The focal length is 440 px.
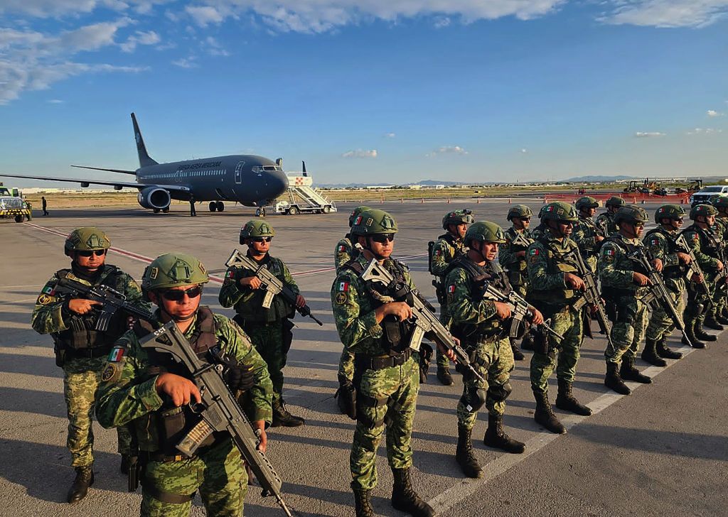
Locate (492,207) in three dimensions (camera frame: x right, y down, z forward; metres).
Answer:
(11.57, -4.58, 39.53)

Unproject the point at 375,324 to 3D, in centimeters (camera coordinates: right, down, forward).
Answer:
(9, 48, 323)

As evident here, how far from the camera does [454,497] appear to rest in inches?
144

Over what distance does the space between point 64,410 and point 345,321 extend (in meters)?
3.94

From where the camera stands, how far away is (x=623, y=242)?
6023mm

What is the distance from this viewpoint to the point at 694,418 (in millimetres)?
4844

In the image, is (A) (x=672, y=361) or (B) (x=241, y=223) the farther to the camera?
(B) (x=241, y=223)

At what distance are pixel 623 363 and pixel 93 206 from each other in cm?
6084

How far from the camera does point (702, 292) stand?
714 cm

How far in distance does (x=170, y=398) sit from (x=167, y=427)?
0.25 meters

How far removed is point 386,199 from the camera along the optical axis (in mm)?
69375

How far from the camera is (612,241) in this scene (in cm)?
603

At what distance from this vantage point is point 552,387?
19.4ft

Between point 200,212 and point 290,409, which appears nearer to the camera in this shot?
point 290,409

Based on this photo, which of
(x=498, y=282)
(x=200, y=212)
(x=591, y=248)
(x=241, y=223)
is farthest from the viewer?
(x=200, y=212)

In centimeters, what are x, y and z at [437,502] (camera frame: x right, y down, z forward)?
(60, 200, 360)

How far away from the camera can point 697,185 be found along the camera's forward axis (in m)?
52.4

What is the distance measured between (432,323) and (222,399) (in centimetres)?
172

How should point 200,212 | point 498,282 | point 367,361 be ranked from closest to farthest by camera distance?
point 367,361 → point 498,282 → point 200,212

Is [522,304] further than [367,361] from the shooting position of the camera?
Yes

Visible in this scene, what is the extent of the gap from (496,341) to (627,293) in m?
2.71

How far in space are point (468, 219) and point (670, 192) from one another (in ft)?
199

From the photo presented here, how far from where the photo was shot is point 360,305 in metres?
3.47
